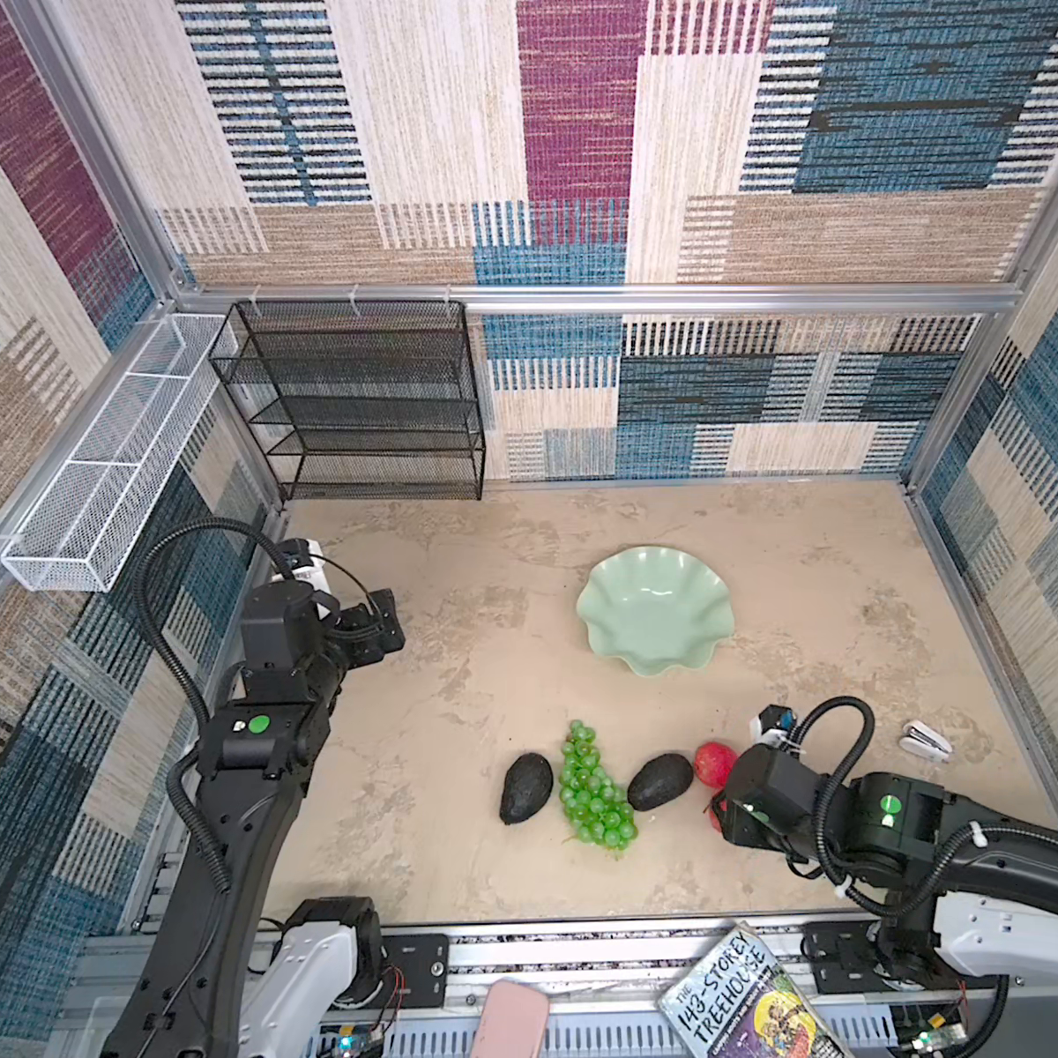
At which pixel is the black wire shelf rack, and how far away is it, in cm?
(346, 399), 112.5 cm
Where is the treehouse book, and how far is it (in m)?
(738, 1001), 0.709 m
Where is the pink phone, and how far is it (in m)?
(515, 1019), 0.701 m
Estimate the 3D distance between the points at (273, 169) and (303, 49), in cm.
14.6
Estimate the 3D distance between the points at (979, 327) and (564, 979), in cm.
108.1
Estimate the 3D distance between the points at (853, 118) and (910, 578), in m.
0.676
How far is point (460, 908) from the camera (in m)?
0.793
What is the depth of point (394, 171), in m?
0.839
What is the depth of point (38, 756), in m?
0.715
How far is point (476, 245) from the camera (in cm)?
91.9
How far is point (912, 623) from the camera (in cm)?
103.3
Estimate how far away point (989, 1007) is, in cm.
72.2
